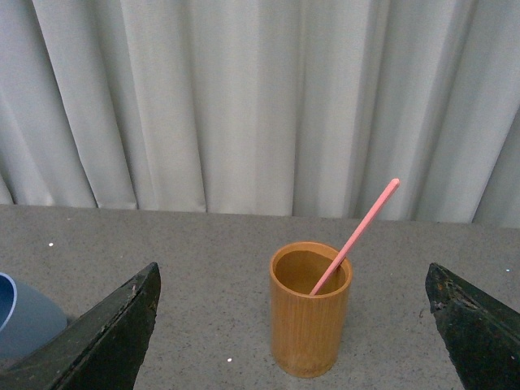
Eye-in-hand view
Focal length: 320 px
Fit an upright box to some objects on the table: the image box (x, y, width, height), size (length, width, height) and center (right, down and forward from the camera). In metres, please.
- orange cup: [270, 241, 83, 137]; [0.079, 0.077, 0.129]; [0.049, 0.130, 0.354] m

